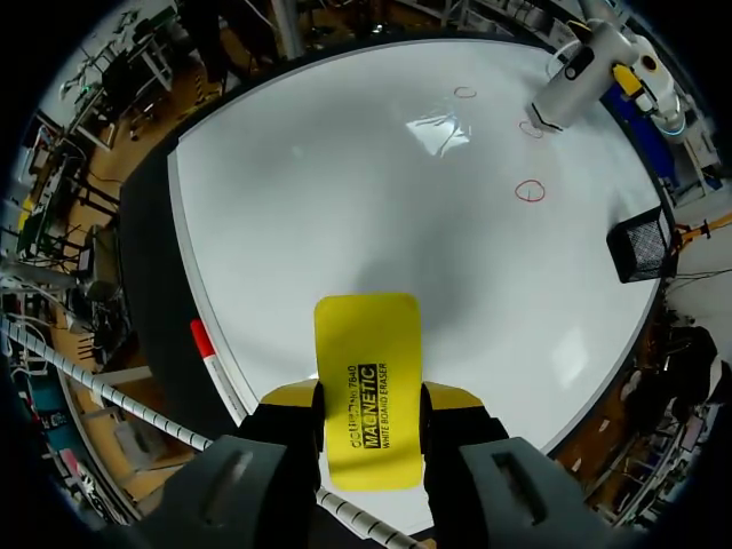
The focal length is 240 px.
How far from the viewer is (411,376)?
0.097 meters

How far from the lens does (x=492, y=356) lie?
0.608 feet

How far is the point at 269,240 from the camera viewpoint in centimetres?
19.6

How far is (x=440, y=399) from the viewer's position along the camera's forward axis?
0.277ft

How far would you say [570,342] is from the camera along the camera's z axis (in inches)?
7.33

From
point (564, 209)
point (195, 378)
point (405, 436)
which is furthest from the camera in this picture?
point (564, 209)

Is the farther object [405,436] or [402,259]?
[402,259]

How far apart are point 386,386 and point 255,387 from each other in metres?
0.146

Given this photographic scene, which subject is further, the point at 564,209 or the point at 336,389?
the point at 564,209

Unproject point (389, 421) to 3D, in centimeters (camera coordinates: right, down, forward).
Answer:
(0.8, 6.1, 9.1)

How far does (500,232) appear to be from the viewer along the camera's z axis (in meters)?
0.200

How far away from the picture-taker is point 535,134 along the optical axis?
0.722 feet

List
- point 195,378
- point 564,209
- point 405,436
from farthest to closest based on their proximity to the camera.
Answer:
1. point 564,209
2. point 195,378
3. point 405,436

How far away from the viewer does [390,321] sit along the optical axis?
0.336 ft

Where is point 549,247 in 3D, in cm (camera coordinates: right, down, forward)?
(18.4, -3.3, 19.9)

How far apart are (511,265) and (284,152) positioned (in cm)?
24.7

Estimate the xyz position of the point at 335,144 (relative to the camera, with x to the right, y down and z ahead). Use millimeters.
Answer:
(-36, -133, 210)

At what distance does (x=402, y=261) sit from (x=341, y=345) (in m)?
0.112

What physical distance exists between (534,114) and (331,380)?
0.399 meters

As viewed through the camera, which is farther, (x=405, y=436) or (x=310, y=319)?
(x=310, y=319)

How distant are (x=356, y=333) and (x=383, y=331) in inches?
0.46

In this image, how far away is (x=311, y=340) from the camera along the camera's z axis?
18.6 centimetres

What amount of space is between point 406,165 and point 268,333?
0.195m
